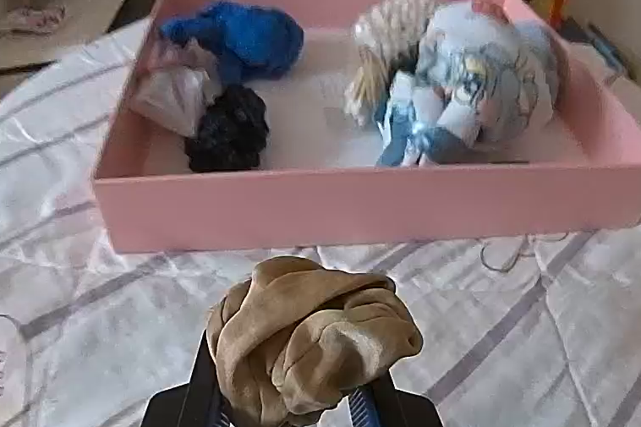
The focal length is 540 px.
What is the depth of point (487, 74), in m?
0.256
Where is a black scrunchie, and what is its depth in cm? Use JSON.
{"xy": [231, 132], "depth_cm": 30.5}
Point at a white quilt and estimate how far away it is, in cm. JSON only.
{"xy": [19, 345], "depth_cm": 23.0}
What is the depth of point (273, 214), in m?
0.266
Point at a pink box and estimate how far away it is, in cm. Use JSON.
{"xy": [602, 173], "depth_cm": 26.4}
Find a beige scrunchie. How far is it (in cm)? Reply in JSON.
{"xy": [301, 334], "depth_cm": 9.8}
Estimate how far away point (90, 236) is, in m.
0.282
